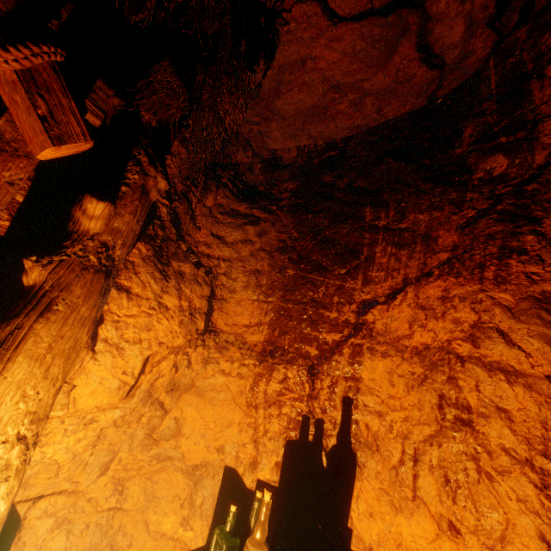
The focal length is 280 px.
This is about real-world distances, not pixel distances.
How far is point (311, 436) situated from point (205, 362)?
1088mm

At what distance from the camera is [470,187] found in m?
2.04

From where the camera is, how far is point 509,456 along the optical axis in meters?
1.24

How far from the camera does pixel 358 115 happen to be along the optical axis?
2.68 metres

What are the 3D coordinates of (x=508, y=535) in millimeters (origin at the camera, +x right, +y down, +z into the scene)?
(980, 1096, 1159)

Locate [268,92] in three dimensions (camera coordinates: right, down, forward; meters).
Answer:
(-0.07, -1.77, 2.66)

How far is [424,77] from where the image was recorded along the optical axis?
223 centimetres

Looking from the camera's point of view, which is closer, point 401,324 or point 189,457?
point 401,324

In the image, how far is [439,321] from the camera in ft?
5.58

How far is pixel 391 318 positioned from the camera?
2.01 metres

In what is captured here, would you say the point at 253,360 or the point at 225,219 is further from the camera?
the point at 225,219

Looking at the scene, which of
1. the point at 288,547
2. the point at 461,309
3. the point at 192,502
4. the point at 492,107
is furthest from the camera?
the point at 192,502

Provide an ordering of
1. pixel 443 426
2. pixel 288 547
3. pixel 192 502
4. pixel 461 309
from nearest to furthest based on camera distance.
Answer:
pixel 443 426, pixel 461 309, pixel 288 547, pixel 192 502

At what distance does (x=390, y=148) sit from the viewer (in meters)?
2.56

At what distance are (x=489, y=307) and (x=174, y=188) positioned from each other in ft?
8.19

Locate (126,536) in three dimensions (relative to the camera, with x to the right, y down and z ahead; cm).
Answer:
(-116, 203, 214)

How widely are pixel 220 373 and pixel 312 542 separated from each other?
133cm

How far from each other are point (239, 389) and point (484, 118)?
9.41ft

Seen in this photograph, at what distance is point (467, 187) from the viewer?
6.75ft

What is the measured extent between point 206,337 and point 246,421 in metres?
0.78

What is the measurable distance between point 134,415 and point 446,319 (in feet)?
7.71

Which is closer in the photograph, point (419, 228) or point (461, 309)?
point (461, 309)

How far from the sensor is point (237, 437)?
228 centimetres
